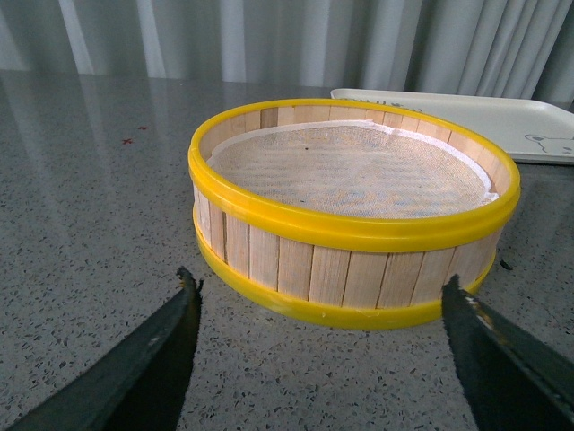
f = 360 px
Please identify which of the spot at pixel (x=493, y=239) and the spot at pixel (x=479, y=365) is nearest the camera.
the spot at pixel (x=479, y=365)
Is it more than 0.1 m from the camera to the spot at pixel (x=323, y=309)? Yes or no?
yes
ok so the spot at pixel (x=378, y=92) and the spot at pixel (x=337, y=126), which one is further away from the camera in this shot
the spot at pixel (x=378, y=92)
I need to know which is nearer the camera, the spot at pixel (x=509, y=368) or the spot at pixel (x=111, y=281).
the spot at pixel (x=509, y=368)
